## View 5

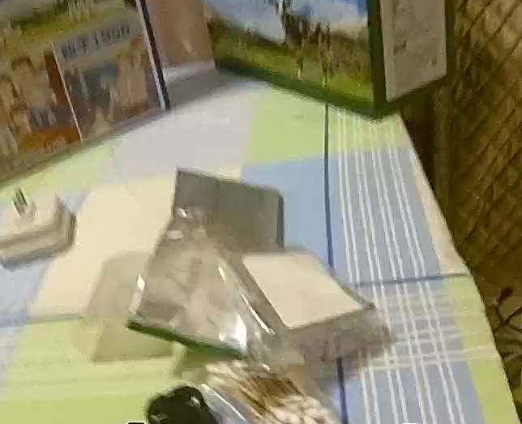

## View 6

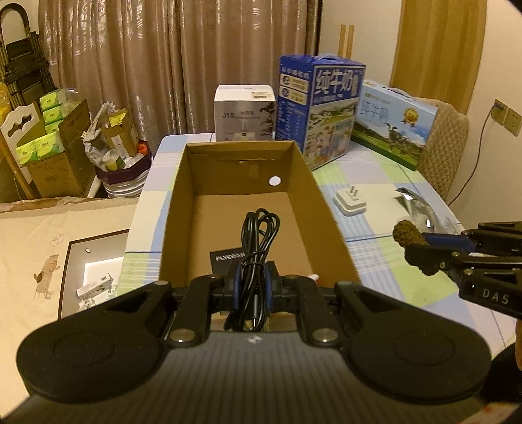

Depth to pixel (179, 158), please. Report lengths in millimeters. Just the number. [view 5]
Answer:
579
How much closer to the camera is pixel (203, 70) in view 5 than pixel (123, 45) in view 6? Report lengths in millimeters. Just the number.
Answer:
345
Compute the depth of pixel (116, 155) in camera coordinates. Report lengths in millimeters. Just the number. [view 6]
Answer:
964
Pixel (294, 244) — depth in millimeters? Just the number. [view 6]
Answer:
435
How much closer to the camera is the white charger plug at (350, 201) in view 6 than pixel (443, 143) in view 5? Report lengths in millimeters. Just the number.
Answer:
250
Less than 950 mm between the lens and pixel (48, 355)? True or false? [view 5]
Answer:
True.
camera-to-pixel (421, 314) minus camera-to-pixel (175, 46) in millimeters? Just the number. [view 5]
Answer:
-1219
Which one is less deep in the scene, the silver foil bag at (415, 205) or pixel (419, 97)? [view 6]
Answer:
silver foil bag at (415, 205)
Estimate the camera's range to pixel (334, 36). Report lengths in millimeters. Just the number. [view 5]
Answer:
563
